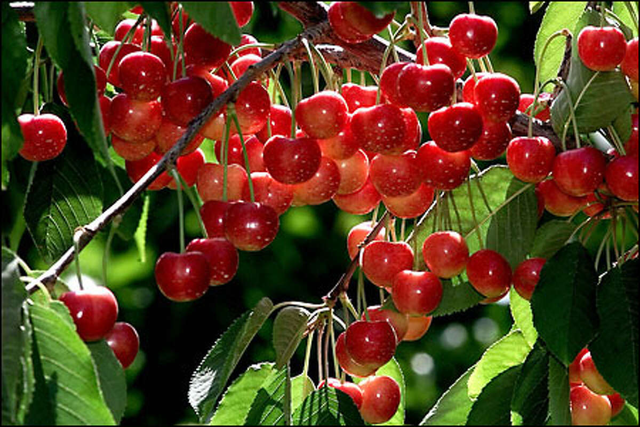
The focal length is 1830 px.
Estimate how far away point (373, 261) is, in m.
0.765
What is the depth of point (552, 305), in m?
0.695
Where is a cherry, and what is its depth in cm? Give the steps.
Location: (425, 86)
Edge pixels: (397, 84), (454, 87)
Size in the image = sqrt((454 - 397)**2 + (87 - 84)**2) = 57 px
Actual size ~ 2.1 cm
Depth = focal length * actual size / size in the image = 1830 * 2.1 / 57 = 67.4 cm
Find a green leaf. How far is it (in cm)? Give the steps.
Location: (62, 199)
Edge pixels: (41, 255), (82, 145)
Size in the image = sqrt((82 - 41)**2 + (255 - 145)**2) = 117 px
Actual size ~ 5.1 cm
Depth = focal length * actual size / size in the image = 1830 * 5.1 / 117 = 79.8 cm
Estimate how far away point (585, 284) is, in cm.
70.1
